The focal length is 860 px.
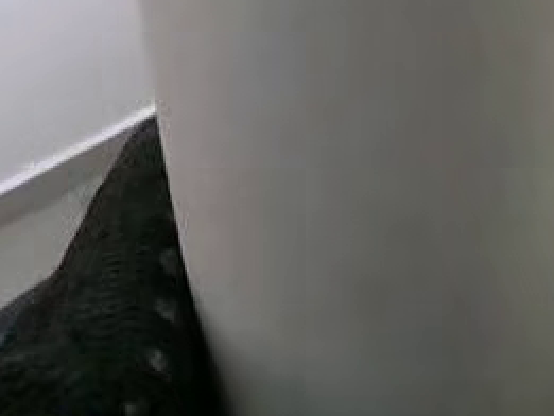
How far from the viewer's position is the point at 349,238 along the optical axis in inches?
2.18

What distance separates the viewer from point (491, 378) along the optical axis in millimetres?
59

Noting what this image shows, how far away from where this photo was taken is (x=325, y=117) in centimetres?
5.2

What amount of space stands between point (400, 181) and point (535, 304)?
1.3cm

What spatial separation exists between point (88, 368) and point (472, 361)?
26mm

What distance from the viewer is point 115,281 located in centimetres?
6.6

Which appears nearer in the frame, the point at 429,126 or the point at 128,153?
the point at 429,126

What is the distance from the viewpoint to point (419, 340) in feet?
0.19

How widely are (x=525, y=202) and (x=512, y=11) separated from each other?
12mm

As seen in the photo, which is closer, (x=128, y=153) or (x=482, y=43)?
(x=482, y=43)

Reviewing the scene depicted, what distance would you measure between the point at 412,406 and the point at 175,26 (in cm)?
3.1

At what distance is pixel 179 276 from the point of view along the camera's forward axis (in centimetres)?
6.9

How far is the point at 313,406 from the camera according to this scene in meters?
0.06

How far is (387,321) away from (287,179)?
1.2cm

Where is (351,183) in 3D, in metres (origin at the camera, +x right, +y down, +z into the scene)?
(0.005, -0.002, 0.054)

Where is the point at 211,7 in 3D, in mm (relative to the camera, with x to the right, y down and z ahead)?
(-4, -13, 53)

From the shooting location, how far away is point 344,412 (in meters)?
0.06

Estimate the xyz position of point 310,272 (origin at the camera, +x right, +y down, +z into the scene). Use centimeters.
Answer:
(0.2, 0.4, 5.7)

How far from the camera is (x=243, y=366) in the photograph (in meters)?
0.07
